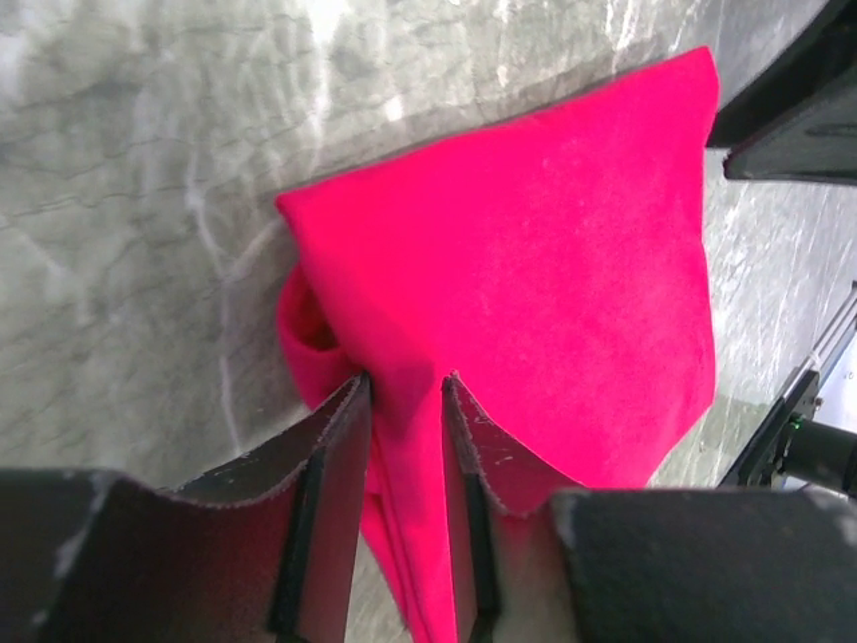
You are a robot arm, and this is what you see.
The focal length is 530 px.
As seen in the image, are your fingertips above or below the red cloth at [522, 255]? below
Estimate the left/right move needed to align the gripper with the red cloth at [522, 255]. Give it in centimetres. right 4.1 centimeters
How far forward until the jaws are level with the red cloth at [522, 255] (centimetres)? approximately 6.5 centimeters
